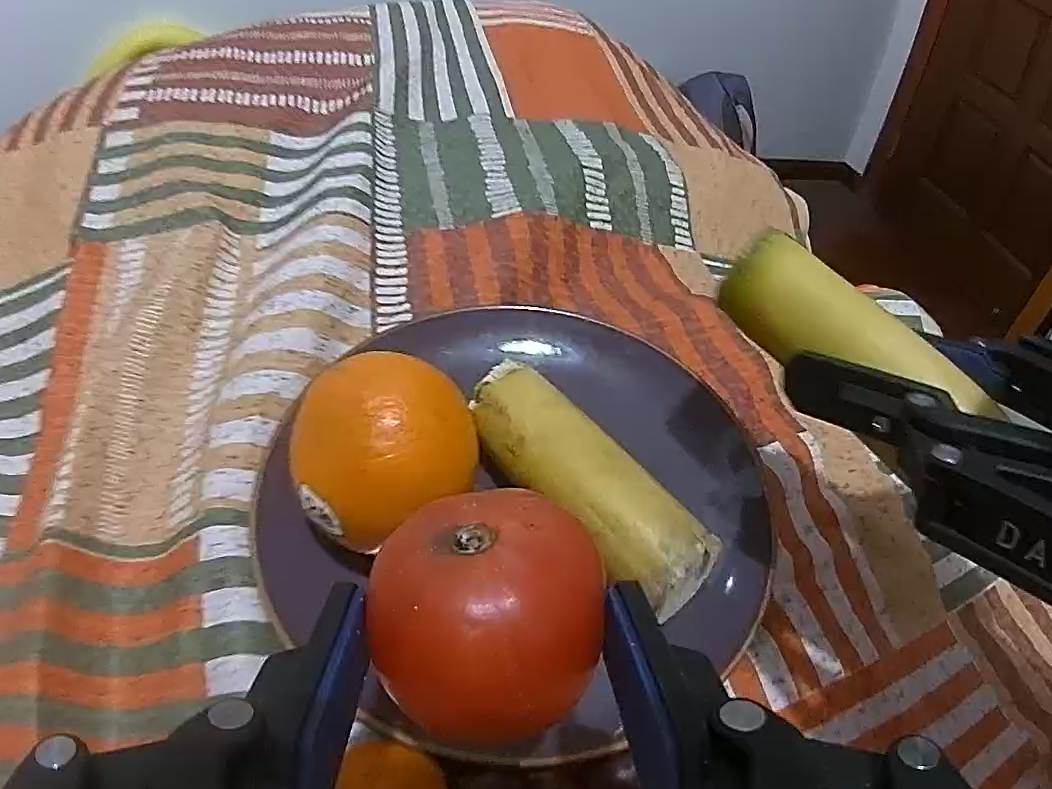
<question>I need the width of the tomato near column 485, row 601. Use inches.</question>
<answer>1.7 inches.</answer>
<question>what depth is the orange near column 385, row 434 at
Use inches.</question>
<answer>7.1 inches.</answer>
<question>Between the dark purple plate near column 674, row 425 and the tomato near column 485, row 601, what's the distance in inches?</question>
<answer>6.6 inches.</answer>
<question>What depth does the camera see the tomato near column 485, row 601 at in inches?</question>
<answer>3.8 inches.</answer>
